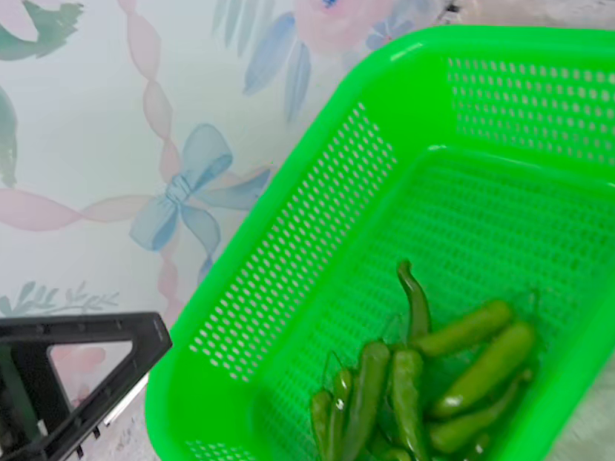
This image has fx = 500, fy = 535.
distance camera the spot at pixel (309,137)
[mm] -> 433 mm
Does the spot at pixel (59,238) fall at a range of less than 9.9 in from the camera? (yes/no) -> no
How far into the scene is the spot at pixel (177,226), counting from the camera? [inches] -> 21.6 in
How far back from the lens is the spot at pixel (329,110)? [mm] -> 439 mm
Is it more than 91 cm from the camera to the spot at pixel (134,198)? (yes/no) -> no
